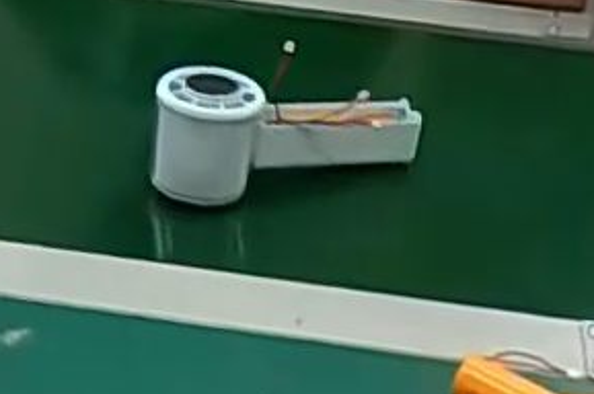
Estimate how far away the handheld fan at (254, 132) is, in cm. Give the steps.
Edges: (154, 132), (419, 144)
Physical size ≈ 14.6 cm
Apparent size = √((419 − 154)² + (144 − 132)²) = 265 px
Focal length ≈ 1170 px
Distance = focal length × physical size / apparent size = 1170 × 14.6 / 265 = 64.5 cm
